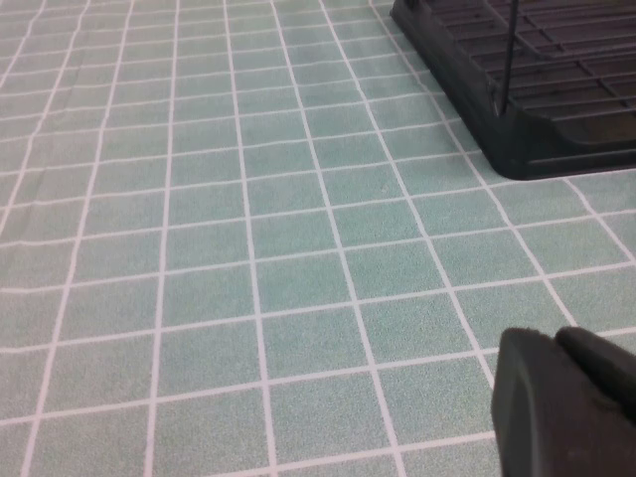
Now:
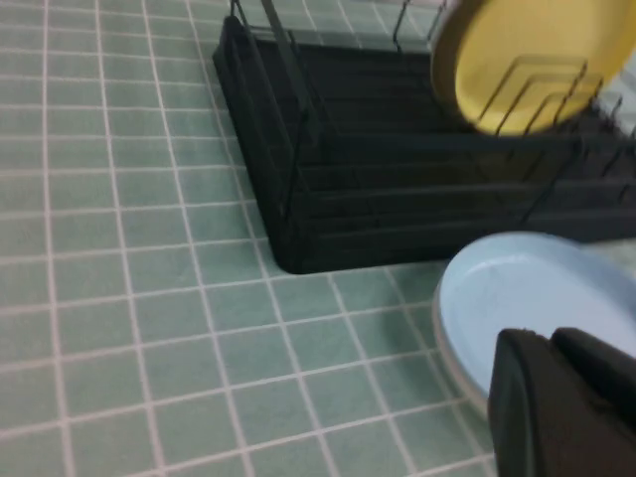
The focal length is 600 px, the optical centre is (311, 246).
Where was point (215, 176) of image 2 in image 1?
[410, 103]
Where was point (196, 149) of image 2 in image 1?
[386, 86]
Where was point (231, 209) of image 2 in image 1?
[432, 129]
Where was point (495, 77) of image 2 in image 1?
out of view
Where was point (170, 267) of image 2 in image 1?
[369, 182]
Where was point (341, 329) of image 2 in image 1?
[593, 230]
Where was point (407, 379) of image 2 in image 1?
out of view
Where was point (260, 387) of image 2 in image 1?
[495, 287]
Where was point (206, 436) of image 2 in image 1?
[432, 336]
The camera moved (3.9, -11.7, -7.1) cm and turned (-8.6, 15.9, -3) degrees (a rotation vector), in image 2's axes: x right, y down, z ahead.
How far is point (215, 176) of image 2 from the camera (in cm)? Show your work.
Match in image 1: (410, 103)
Lens distortion: small
Corrected for the turn = (410, 103) rotated by (8.6, -15.9, 3) degrees = (253, 6)
Shift in y = 6 − 176 = -170 px
Pixels from centre = 6 − 246 = -240 px
Depth = (focal length × move down − pixels from centre × move ahead) / shift = (600 × (-11.7) − (-240) × (-7.1)) / (-170) = (-7020 − 1704) / (-170) = -8724 / (-170) = 51.3 cm
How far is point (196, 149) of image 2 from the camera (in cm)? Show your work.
Match in image 1: (386, 86)
Lens distortion: small
Corrected for the turn = (386, 86) rotated by (8.6, -15.9, 3) degrees = (229, -16)
Shift in y = -16 − 149 = -165 px
Pixels from centre = -16 − 246 = -262 px
Depth = (focal length × move down − pixels from centre × move ahead) / shift = (600 × (-11.7) − (-262) × (-7.1)) / (-165) = (-7020 − 1860.2) / (-165) = -8880.2 / (-165) = 53.8 cm
